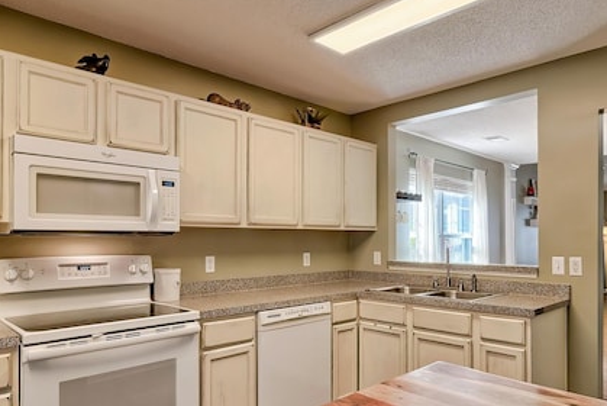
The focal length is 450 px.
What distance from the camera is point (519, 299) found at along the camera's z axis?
289 centimetres

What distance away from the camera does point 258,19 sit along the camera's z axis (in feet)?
8.51

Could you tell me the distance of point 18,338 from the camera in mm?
1917

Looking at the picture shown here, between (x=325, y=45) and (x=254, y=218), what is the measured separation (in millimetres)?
1235

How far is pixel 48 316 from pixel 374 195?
2759 millimetres

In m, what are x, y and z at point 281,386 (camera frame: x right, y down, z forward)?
(-0.14, 1.19, 2.87)

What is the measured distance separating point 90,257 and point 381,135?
269 cm

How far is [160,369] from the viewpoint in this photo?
7.52ft

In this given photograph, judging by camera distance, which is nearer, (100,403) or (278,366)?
(100,403)

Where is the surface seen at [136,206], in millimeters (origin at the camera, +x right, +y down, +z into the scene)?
(-926, 26, 2560)

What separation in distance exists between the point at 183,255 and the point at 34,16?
1627 mm

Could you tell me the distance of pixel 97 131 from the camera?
249 centimetres

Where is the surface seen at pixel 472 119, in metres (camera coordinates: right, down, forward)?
(1.79, -0.87, 4.72)

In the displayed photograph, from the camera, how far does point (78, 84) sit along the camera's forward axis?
8.03 feet

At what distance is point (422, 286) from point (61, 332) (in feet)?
8.71

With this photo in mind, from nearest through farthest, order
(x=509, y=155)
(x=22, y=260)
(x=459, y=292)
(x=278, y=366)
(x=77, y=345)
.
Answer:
(x=77, y=345)
(x=22, y=260)
(x=278, y=366)
(x=459, y=292)
(x=509, y=155)

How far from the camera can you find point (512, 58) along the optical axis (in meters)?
3.05

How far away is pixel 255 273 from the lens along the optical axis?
357 cm

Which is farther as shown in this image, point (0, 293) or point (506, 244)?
point (506, 244)

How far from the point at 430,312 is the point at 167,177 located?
6.23ft

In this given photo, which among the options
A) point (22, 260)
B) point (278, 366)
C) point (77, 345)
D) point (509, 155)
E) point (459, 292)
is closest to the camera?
point (77, 345)

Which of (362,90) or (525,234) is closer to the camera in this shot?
(362,90)

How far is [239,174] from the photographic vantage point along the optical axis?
313 centimetres
